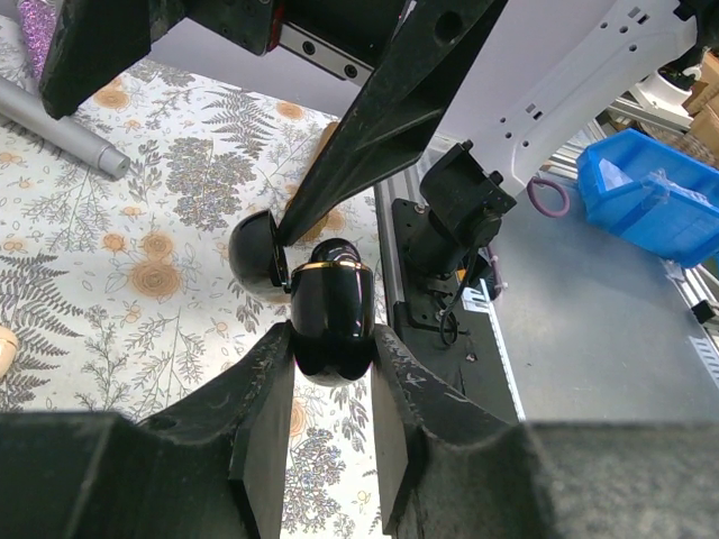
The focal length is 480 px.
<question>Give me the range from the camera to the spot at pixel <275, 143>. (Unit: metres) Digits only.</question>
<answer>0.639</answer>
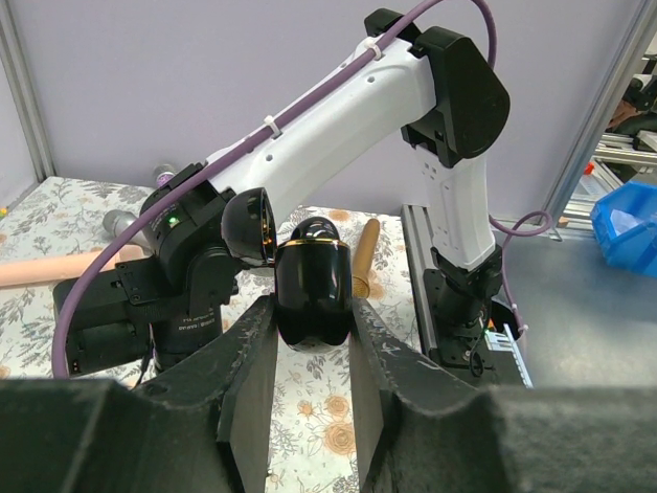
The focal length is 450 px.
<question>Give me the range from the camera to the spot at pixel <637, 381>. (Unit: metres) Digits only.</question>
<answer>0.623</answer>
